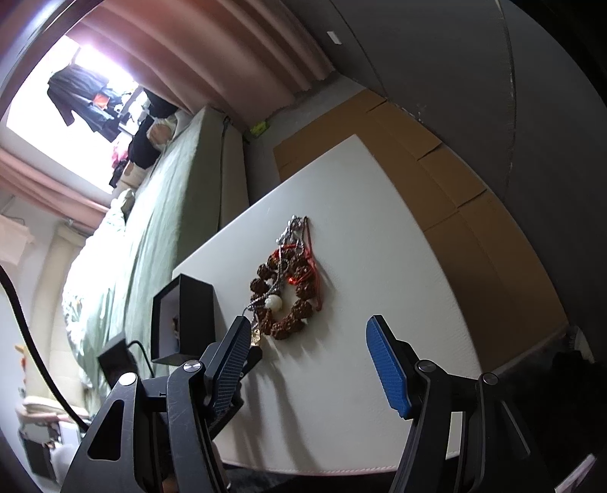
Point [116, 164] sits 1.45 m from the camera.
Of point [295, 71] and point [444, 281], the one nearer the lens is point [444, 281].
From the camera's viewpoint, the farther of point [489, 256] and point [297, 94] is point [297, 94].
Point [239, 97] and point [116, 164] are 1.31 m apart.
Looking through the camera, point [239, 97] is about 1.21 m away.
